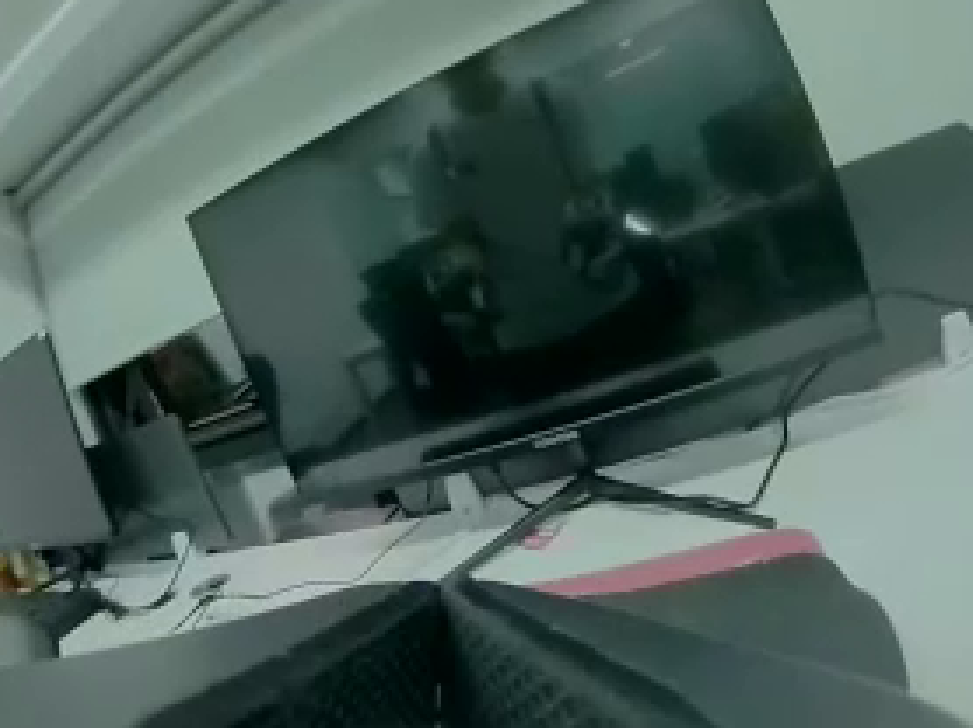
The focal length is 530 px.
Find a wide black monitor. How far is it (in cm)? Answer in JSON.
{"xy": [593, 222], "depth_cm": 45.5}
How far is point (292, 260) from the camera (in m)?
0.55
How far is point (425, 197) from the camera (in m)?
0.50
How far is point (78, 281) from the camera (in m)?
1.32
